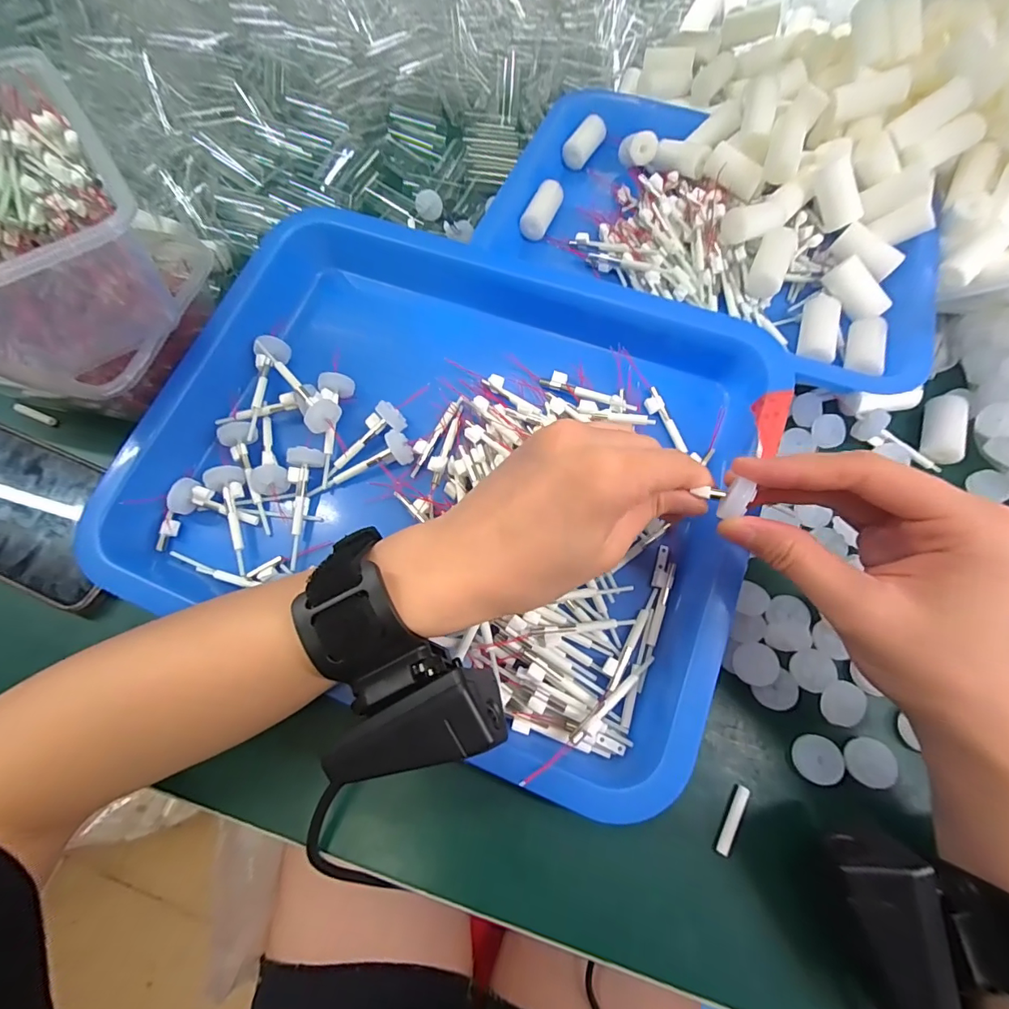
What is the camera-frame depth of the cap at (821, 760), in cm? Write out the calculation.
Edge pixels: (790, 759), (844, 760)
Actual span parallel to the image plane ≈ 2.6 cm
Apparent span = √((844 − 790)² + (760 − 759)²) = 54 px
Focal length ≈ 460 px
Depth = focal length × actual span ÷ apparent span = 460 × 2.6 ÷ 54 = 22.1 cm
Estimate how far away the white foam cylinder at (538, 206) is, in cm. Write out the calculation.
Edge pixels: (557, 181), (526, 239)
Actual span parallel to the image plane ≈ 4.7 cm
Apparent span = √((557 − 526)² + (239 − 181)²) = 66 px
Depth = focal length × actual span ÷ apparent span = 460 × 4.7 ÷ 66 = 32.8 cm
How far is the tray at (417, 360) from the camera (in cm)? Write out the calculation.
Edge pixels: (125, 440), (709, 714)
Actual span parallel to the image plane ≈ 37.3 cm
Apparent span = √((709 − 125)² + (714 − 440)²) = 645 px
Depth = focal length × actual span ÷ apparent span = 460 × 37.3 ÷ 645 = 26.6 cm
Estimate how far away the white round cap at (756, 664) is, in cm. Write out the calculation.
Edge pixels: (731, 664), (780, 664)
Actual span parallel to the image plane ≈ 2.5 cm
Apparent span = 780 − 731 = 49 px
Depth = focal length × actual span ÷ apparent span = 460 × 2.5 ÷ 49 = 23.5 cm
